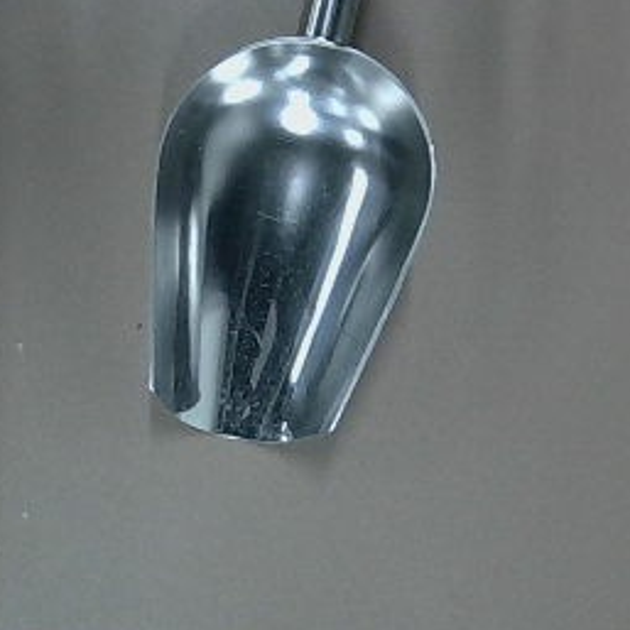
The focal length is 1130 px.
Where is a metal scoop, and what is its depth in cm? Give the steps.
Position in the image: (295, 167)
Edge pixels: (185, 99), (415, 105)
Apparent size = sqrt((415 - 185)^2 + (105 - 99)^2) = 230 px
Physical size ≈ 8.0 cm
Distance from the camera = focal length * physical size / apparent size = 1130 * 8.0 / 230 = 39.3 cm
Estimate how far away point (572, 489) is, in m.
0.439
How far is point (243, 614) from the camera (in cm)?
43.3
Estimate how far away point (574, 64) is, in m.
0.443
